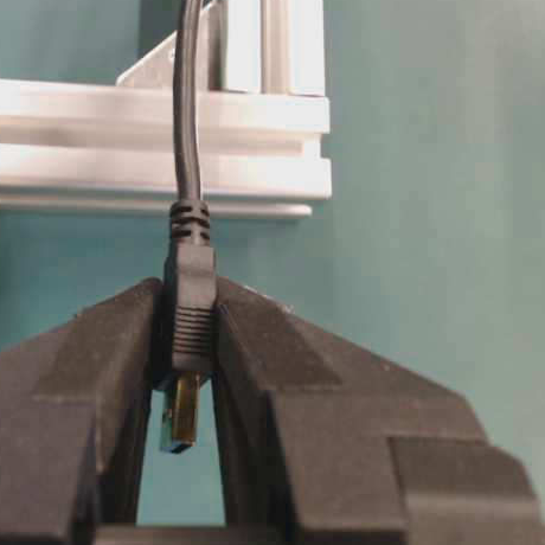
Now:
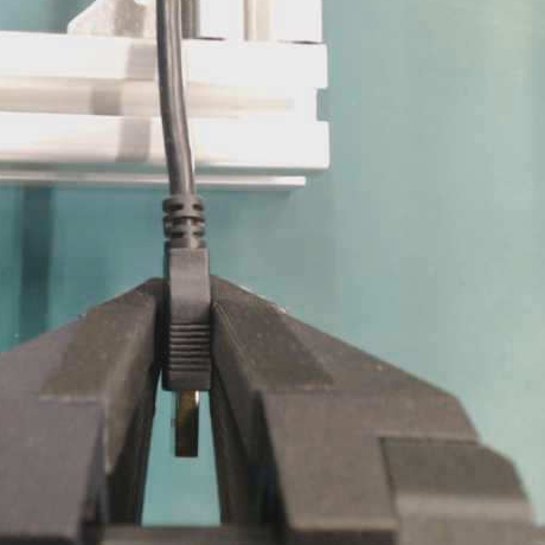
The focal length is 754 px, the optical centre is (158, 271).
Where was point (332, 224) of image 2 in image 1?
[333, 249]
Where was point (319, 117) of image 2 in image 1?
[322, 156]
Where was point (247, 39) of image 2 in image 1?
[263, 93]
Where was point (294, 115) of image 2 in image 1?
[300, 154]
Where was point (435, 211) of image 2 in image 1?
[421, 241]
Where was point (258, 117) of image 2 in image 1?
[271, 156]
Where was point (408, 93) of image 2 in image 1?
[397, 141]
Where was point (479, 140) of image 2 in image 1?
[459, 182]
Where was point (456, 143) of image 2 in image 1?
[439, 184]
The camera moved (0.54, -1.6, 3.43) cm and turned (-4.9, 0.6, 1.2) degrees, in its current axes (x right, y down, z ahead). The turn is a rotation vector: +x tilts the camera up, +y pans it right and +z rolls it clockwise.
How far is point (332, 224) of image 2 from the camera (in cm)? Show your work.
Match in image 1: (333, 249)
Lens distortion: small
With the camera's turn undone = (333, 249) rotated by (4.9, -0.6, -1.2) degrees = (325, 181)
Shift in y = 181 − 224 = -43 px
Pixels from centre = 181 − 271 = -90 px
Depth = (focal length × move down − pixels from centre × move ahead) / shift = (754 × (-1.6) − (-90) × 3.43) / (-43) = (-1206.4 − (-308.7)) / (-43) = -897.7 / (-43) = 20.9 cm
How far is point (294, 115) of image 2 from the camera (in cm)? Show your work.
Match in image 1: (300, 154)
Lens distortion: small
With the camera's turn undone = (300, 154) rotated by (4.9, -0.6, -1.2) degrees = (291, 84)
Shift in y = 84 − 115 = -31 px
Pixels from centre = 84 − 271 = -187 px
Depth = (focal length × move down − pixels from centre × move ahead) / shift = (754 × (-1.6) − (-187) × 3.43) / (-31) = (-1206.4 − (-641.41)) / (-31) = -564.99 / (-31) = 18.2 cm
